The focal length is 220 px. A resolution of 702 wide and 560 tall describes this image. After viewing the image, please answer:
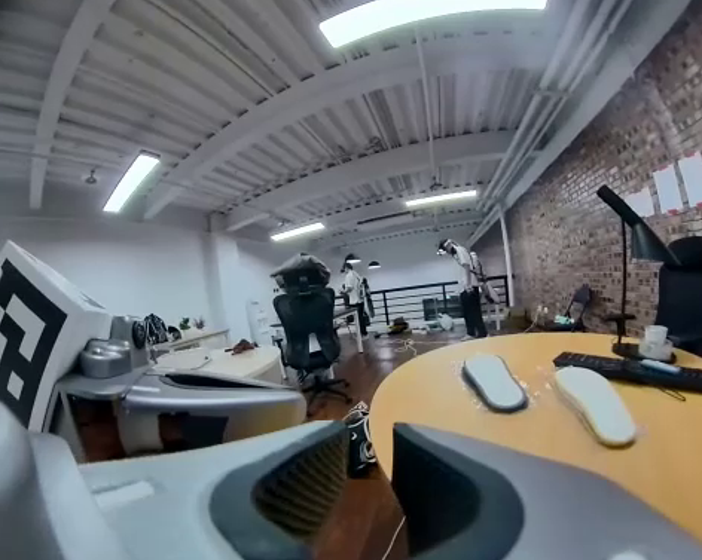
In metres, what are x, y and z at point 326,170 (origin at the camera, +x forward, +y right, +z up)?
(3.515, -0.406, 1.770)

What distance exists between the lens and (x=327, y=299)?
1866 mm

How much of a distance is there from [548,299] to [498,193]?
90.91 inches

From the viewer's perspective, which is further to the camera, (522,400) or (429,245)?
(429,245)

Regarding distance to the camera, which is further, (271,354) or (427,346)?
(427,346)

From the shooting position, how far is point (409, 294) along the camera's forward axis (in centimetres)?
497.9

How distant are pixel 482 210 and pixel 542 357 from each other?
533.0 cm

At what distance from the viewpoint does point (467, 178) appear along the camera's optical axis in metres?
4.06

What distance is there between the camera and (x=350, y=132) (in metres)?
2.73

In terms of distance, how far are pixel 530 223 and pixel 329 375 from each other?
3.99 m

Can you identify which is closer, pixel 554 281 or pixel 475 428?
pixel 475 428

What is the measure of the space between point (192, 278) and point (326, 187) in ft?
9.69

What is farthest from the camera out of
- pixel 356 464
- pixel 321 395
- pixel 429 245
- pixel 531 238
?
pixel 429 245

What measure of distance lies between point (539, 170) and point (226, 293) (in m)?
5.78

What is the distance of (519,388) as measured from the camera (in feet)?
1.22

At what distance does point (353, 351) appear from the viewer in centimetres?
378.4

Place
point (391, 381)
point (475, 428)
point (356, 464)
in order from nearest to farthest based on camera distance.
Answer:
point (475, 428) → point (391, 381) → point (356, 464)

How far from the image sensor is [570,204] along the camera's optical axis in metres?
1.96

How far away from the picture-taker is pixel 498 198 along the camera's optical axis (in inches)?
166.08

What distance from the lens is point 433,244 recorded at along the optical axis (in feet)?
16.57

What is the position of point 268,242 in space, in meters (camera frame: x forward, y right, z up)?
(5.677, -2.105, 0.974)

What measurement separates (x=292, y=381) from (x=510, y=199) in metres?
5.07

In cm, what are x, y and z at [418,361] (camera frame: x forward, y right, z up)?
(75.2, 24.4, -29.4)
